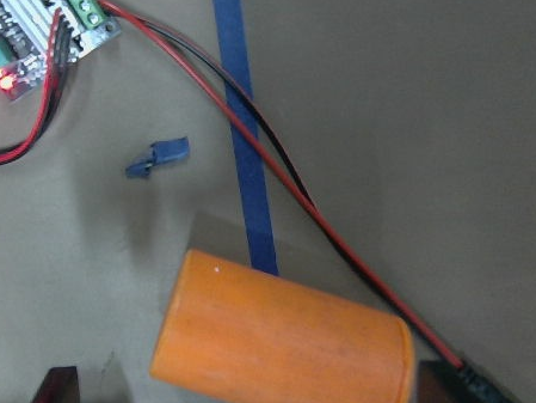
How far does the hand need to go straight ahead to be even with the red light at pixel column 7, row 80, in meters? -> 0.056 meters
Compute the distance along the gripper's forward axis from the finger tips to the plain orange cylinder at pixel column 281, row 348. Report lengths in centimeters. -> 1.9 centimeters
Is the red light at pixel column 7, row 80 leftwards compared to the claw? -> Yes
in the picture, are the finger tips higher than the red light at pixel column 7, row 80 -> No
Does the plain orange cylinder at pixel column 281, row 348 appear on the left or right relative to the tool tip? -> Right
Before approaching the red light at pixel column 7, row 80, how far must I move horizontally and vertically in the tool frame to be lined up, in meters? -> Left 0.085 meters, up 0.088 meters
